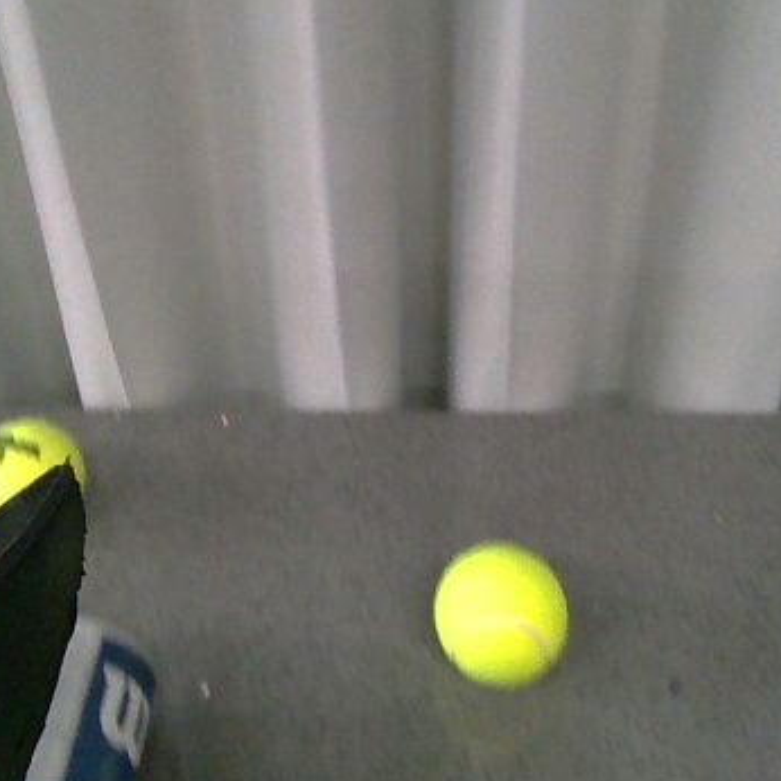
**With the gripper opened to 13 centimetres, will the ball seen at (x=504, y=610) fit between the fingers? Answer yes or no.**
Yes.

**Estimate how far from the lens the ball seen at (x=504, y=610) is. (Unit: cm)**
44.0

